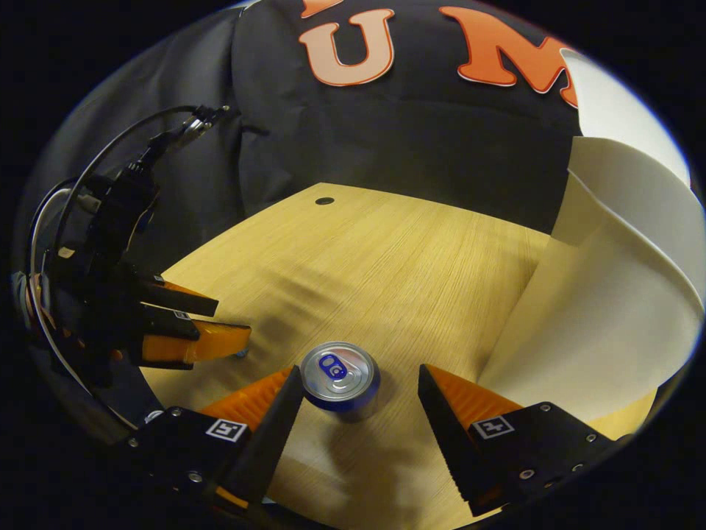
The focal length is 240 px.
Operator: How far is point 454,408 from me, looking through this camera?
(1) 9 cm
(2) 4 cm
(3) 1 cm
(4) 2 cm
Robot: (1)
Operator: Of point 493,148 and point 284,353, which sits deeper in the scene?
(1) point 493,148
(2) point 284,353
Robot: (1)
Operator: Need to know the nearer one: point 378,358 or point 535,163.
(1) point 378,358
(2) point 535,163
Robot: (1)
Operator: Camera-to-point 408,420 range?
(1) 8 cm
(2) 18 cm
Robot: (2)
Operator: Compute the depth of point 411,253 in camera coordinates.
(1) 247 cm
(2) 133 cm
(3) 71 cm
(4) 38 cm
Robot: (4)
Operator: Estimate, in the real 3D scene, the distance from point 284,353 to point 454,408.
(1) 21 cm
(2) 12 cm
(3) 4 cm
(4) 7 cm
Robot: (1)
